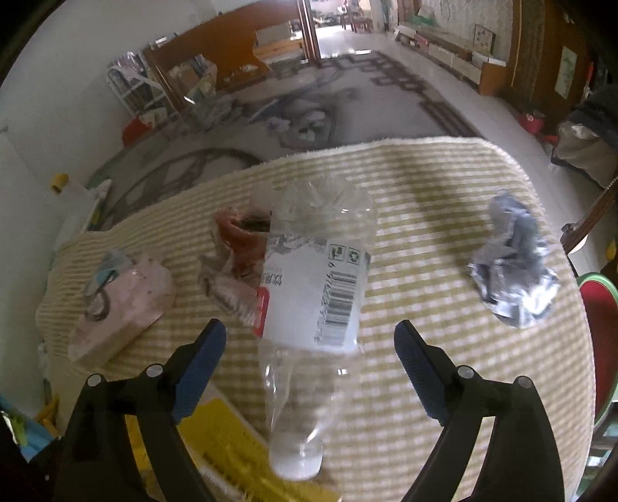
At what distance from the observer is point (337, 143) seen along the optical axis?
0.756ft

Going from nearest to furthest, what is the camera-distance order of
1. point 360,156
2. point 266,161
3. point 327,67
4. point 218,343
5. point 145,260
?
point 218,343, point 145,260, point 360,156, point 266,161, point 327,67

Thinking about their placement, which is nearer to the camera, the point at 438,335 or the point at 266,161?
the point at 438,335

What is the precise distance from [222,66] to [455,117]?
521mm

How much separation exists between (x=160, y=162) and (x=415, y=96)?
0.42 m

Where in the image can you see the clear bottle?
(312, 305)

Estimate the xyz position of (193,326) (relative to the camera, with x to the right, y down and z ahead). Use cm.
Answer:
(-9.7, 5.6, 17.6)

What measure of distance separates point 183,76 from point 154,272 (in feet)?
3.72

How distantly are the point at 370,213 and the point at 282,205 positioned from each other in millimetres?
46

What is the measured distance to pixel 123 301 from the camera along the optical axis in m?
0.17

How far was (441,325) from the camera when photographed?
0.443 ft

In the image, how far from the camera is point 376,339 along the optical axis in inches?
5.61

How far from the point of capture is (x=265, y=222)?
5.87 inches

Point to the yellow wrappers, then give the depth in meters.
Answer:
(232,455), 0.097 meters

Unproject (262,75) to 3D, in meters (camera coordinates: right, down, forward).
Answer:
(-0.105, -0.403, 0.396)

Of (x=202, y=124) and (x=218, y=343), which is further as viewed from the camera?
(x=202, y=124)

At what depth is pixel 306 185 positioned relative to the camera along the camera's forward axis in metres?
0.12

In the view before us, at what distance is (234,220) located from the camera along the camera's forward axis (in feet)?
0.46

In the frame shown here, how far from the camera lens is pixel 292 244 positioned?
0.361 feet
